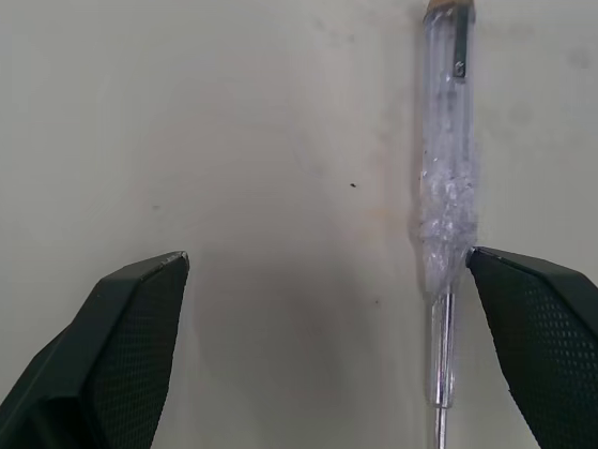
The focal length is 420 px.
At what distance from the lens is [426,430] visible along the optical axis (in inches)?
4.03

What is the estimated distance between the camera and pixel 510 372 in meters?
0.08

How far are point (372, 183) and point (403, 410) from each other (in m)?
0.06

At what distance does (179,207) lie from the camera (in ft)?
0.35

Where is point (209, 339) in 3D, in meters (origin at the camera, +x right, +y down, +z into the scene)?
(-0.022, 0.028, 0.102)

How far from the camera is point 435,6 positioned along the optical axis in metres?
0.11

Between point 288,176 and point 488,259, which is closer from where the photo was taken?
point 488,259

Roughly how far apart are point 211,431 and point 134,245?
0.05 meters

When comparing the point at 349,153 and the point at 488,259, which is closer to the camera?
the point at 488,259

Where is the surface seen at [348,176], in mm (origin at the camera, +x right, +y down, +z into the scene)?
(13, -13, 112)

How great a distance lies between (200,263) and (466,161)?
0.07 m

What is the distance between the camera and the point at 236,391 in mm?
101

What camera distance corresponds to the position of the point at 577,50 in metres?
0.12

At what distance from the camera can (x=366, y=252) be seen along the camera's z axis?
0.358 feet

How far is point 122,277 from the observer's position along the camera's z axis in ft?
0.24

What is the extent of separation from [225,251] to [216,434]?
0.141 ft

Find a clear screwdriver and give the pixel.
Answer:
(446, 196)
